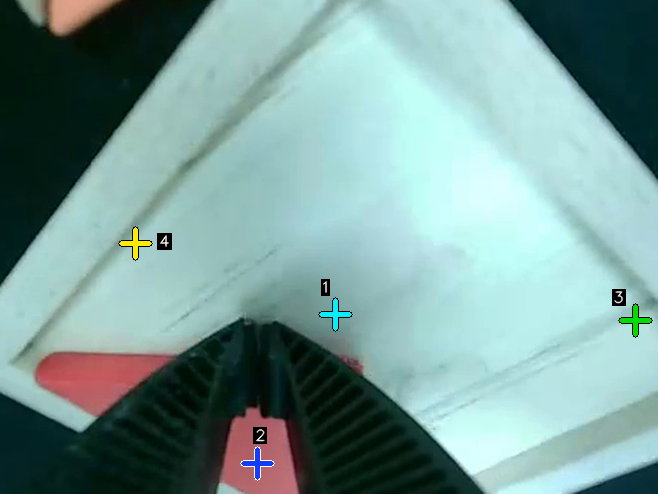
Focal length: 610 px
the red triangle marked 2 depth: 15 centimetres.
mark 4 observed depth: 11 centimetres.
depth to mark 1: 12 centimetres.
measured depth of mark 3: 12 centimetres.
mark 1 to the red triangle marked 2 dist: 5 centimetres.
